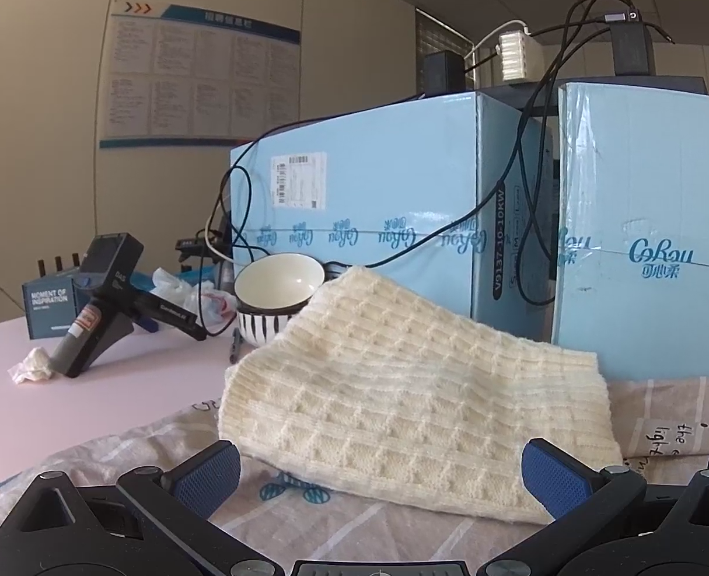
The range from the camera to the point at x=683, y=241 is 10.3in.
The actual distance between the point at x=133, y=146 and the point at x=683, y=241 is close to 80.9in.
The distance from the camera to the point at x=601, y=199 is 11.6in.
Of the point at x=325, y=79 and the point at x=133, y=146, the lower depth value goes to the point at x=133, y=146.
